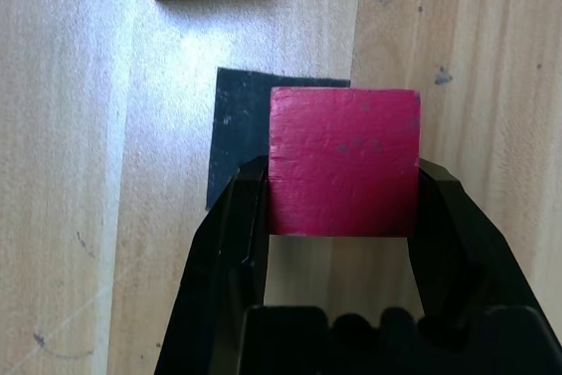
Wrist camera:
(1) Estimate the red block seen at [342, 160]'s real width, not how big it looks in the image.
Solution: About 3.9 centimetres
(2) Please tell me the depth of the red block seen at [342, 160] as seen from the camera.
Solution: About 10.3 centimetres
